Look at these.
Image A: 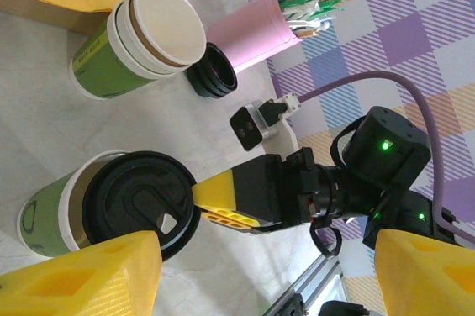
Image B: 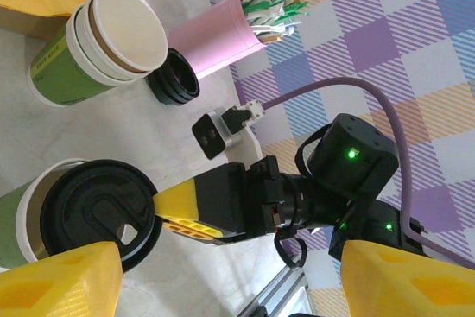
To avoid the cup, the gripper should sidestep right.
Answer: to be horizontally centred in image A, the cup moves right.
